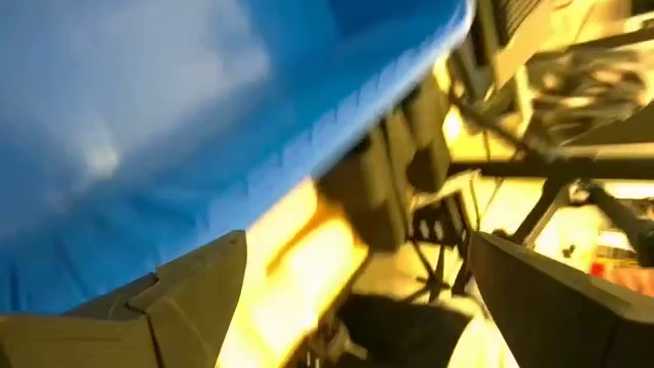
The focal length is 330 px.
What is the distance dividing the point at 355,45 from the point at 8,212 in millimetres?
425

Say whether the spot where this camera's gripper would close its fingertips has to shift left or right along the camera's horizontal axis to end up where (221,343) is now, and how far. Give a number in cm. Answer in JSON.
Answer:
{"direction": "left", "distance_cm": 3.9}

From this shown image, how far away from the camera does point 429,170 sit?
0.581 meters

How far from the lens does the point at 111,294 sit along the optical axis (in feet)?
0.210

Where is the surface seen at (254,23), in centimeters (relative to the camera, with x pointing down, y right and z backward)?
(-20.3, -9.3, -40.8)

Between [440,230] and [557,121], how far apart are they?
1.142 m

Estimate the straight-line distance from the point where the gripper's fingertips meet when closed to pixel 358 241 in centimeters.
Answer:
45.6

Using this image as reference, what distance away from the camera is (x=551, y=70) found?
1.508 meters

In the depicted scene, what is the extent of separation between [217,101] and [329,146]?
165mm

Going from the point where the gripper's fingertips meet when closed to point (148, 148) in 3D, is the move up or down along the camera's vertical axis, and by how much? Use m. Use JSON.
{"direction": "up", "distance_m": 0.058}

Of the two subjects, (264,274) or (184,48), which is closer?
(184,48)

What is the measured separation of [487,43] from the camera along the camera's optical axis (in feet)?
2.530

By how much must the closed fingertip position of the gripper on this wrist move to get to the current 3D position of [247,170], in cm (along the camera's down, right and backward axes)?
(-3.3, -7.7, -16.1)

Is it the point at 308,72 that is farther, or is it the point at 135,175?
the point at 308,72

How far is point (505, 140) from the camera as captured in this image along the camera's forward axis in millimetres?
592

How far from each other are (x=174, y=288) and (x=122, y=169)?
1.008 feet

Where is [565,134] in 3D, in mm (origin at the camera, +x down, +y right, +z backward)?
(-251, 1127, -1566)

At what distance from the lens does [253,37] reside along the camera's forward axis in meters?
0.406

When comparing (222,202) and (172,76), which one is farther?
(172,76)

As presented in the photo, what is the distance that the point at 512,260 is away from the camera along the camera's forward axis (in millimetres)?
85

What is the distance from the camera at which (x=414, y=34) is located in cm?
40.2

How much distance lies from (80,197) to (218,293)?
29.5 centimetres

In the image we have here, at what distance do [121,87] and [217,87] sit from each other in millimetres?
98

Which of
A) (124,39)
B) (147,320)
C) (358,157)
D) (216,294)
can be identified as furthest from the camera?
(358,157)

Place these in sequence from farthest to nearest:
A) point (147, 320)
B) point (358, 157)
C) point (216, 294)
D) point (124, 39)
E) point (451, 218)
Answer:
point (451, 218)
point (358, 157)
point (124, 39)
point (216, 294)
point (147, 320)

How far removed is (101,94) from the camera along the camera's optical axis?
0.308 metres

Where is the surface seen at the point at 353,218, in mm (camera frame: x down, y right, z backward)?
(50, 37, -526)
